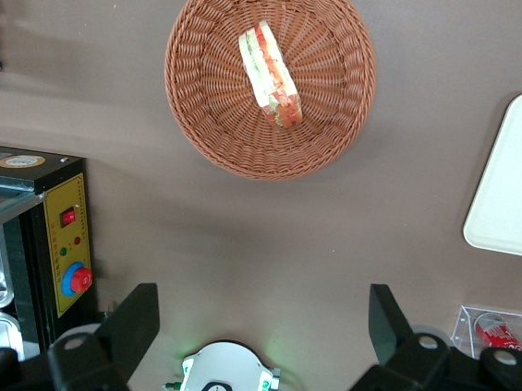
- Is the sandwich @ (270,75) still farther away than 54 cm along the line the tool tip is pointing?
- no
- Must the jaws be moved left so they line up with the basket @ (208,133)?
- yes
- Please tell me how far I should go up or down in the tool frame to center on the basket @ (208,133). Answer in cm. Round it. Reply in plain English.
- You'd move 5 cm up.
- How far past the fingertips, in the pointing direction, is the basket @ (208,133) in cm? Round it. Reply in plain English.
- 40 cm along the approach axis.
